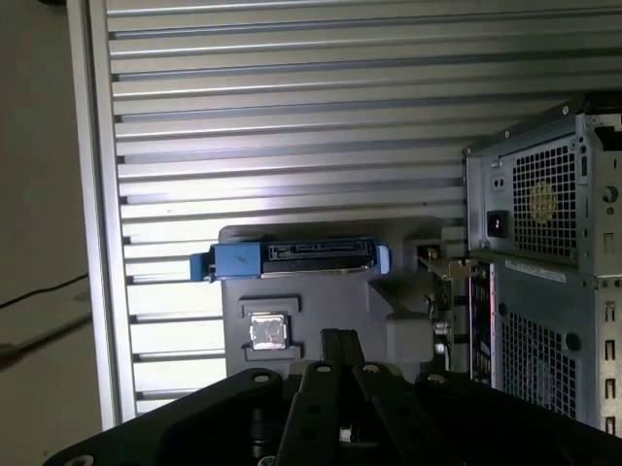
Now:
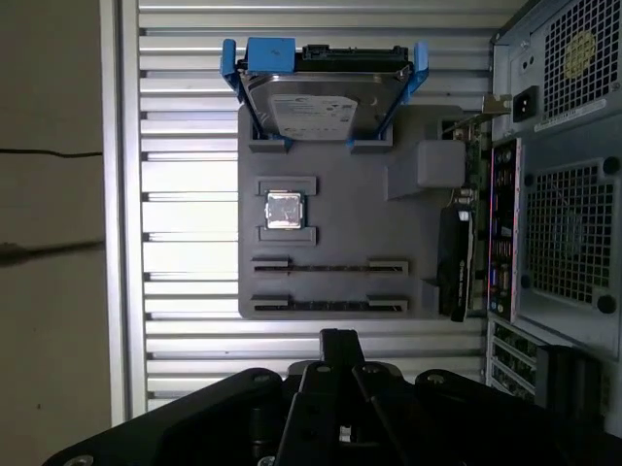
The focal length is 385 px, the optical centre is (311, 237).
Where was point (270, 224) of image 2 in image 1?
[256, 346]
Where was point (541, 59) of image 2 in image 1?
[510, 188]
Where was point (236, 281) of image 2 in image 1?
hidden
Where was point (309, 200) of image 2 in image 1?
[292, 319]
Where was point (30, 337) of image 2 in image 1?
[35, 384]
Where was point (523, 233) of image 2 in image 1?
[499, 359]
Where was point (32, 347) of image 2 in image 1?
[37, 393]
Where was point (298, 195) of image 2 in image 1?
[281, 317]
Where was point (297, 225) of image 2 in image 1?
[282, 346]
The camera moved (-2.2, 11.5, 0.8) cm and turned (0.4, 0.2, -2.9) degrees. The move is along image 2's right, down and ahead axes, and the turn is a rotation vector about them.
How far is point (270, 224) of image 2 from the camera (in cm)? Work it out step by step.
Same point in image 1: (256, 346)
Lens distortion: small
With the camera's turn undone = (256, 346) rotated by (-0.4, -0.2, 2.9) degrees = (249, 346)
Parallax in y = 346 − 224 = 122 px
Pixels from centre = 346 − 237 = 109 px
Depth = (focal length × move down − pixels from centre × move ahead) ÷ parallax = (385 × 11.5 − 109 × 0.8) ÷ 122 = (4427.5 − 87.2) ÷ 122 = 4340.3 ÷ 122 = 35.6 cm
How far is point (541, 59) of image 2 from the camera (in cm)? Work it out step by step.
Same point in image 1: (510, 188)
Lens distortion: small
With the camera's turn undone = (510, 188) rotated by (-0.4, -0.2, 2.9) degrees = (510, 201)
Parallax in y = 201 − 59 = 142 px
Pixels from centre = 201 − 237 = -36 px
Depth = (focal length × move down − pixels from centre × move ahead) ÷ parallax = (385 × 11.5 − (-36) × 0.8) ÷ 142 = (4427.5 − (-28.8)) ÷ 142 = 4456.3 ÷ 142 = 31.4 cm
